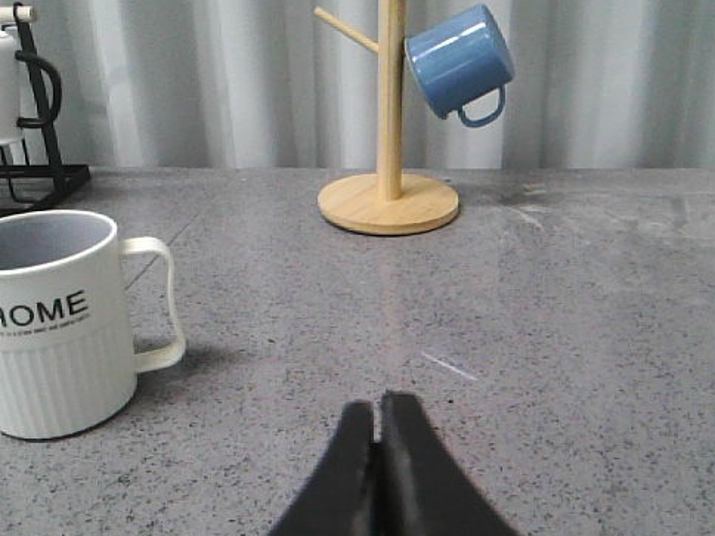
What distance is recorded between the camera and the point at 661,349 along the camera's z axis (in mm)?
430

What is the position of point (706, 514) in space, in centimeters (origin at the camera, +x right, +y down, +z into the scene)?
(14.9, 10.5, 31.2)

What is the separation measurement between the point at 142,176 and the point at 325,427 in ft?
1.57

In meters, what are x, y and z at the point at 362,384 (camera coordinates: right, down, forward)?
(0.003, 0.065, 0.407)

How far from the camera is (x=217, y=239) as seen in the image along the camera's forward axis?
1.982 ft

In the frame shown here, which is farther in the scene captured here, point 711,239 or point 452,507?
point 711,239

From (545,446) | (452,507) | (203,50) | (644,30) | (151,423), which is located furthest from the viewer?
(203,50)

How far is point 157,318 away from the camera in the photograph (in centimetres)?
48.8

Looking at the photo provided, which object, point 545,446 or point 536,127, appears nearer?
point 545,446

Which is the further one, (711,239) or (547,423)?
(711,239)

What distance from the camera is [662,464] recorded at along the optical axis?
34.1cm

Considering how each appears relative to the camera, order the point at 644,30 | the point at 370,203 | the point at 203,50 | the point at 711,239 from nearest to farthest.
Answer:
the point at 711,239, the point at 370,203, the point at 644,30, the point at 203,50

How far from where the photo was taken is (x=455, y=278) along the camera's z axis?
0.52 m

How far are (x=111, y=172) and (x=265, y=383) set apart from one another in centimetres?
45.6

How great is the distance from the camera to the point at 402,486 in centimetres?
8.7

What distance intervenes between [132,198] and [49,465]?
391 mm

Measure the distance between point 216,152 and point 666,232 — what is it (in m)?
0.48

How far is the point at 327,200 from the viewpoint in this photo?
2.124 ft

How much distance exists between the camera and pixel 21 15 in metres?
0.63

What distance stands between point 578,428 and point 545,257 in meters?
0.21

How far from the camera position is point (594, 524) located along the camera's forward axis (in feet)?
1.01

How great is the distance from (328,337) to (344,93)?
1.257 feet

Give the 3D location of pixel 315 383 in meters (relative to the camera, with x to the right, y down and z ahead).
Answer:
(-0.024, 0.065, 0.410)
